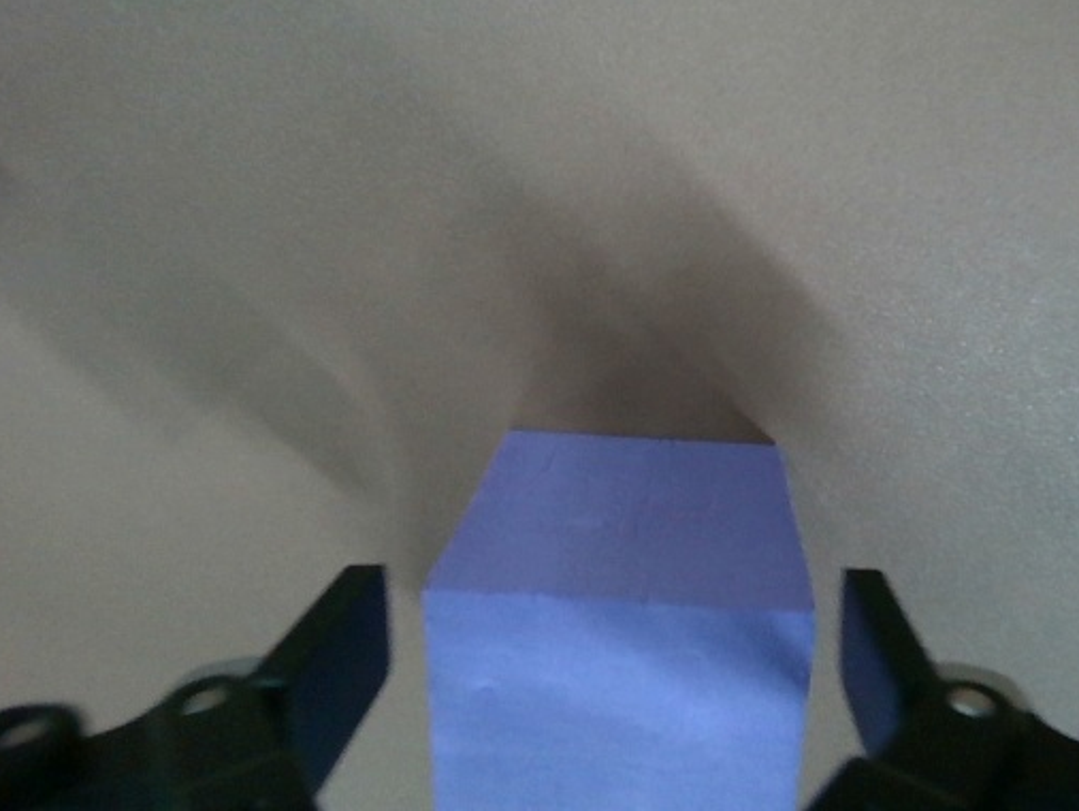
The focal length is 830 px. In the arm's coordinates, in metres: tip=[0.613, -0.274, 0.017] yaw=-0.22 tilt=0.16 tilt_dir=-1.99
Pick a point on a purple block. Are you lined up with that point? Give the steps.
Purple block: pixel (619, 609)
Going straight down, the gripper lands at: (613, 620)
Error right in the image ≈ 0.005 m
Error up in the image ≈ 0.025 m
Image right, in the arm's axes = (cos(yaw), sin(yaw)) = (cos(-0.22), sin(-0.22)) = (0.976, -0.218)
Image up, in the arm's axes = (-sin(yaw), cos(yaw)) = (0.218, 0.976)
Move = error right × image right + error up × image up = 0.005 × (0.976, -0.218) + 0.025 × (0.218, 0.976) = (0.010, 0.023) m
New position = tip + move = (0.613, -0.274) + (0.010, 0.023) = (0.623, -0.251) m
Length of the move = √(0.010² + 0.023²) = 0.025 m
Lined up (within 0.02 m)? 0.025 ≥ 0.02, so no
